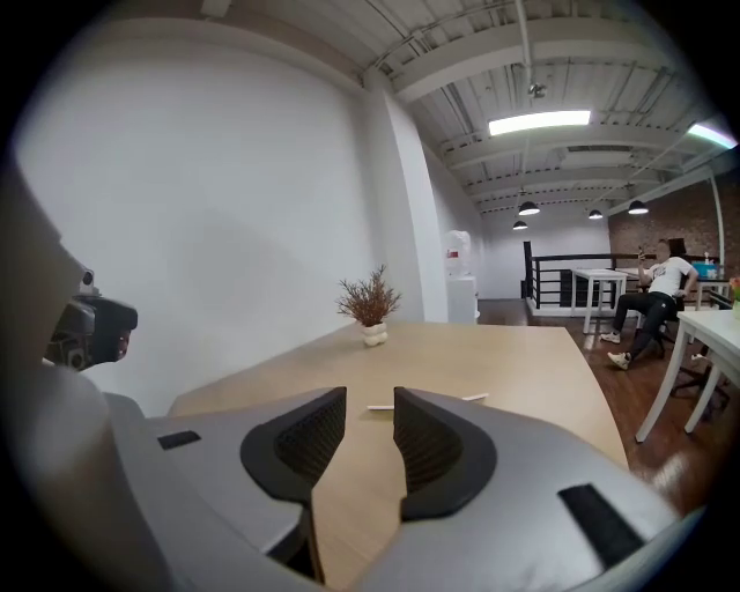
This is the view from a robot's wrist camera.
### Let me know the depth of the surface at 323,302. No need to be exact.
35 inches

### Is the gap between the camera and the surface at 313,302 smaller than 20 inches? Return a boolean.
False

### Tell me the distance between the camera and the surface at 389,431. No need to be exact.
11 inches

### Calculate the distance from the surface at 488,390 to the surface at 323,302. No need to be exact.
31 inches

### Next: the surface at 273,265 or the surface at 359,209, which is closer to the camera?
The surface at 273,265

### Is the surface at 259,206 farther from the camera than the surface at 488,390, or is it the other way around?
The surface at 259,206

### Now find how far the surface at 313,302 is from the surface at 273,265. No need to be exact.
10 inches

